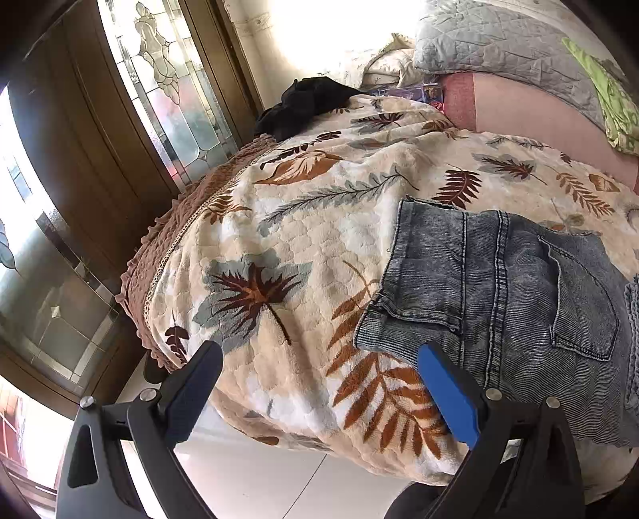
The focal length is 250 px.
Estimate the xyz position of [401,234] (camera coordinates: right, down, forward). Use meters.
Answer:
(0.078, -0.038, 0.219)

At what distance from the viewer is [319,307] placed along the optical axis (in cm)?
22.1

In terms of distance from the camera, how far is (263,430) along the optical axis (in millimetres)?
290

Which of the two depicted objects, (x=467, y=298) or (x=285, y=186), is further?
(x=285, y=186)

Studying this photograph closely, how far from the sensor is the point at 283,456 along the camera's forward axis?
484 mm

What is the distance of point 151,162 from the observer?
26.21 inches

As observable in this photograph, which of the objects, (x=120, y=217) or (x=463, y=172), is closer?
(x=463, y=172)

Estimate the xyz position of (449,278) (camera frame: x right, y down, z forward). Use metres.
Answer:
(0.102, 0.003, 0.173)

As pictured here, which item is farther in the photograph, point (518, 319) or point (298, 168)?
point (298, 168)

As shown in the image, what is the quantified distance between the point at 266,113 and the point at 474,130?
0.588 metres

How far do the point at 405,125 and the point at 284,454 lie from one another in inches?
33.54

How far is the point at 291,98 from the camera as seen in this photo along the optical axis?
1.914 feet

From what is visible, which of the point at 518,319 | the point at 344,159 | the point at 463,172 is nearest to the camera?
the point at 518,319

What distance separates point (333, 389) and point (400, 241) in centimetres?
14.2

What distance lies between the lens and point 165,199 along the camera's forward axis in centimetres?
76.9

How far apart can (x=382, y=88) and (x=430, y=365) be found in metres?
0.763

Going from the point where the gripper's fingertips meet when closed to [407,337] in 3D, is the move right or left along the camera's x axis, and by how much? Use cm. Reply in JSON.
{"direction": "right", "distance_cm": 5.1}

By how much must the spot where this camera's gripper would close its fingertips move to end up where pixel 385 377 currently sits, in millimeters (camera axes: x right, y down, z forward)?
(52, 44, 42)

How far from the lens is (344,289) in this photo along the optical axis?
0.228m

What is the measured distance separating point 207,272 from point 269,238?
89 mm

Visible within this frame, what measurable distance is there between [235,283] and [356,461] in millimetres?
222

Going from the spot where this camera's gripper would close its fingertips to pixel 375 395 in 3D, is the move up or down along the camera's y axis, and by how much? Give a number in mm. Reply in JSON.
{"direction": "down", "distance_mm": 58}

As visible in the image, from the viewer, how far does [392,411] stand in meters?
0.159

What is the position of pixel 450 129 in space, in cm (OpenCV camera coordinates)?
(32.7, -36.1, 46.7)

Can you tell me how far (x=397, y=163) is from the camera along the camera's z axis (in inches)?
12.58

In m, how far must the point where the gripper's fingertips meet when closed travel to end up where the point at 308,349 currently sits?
0.077

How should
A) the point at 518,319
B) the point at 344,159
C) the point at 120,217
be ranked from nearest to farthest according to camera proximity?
the point at 518,319, the point at 344,159, the point at 120,217
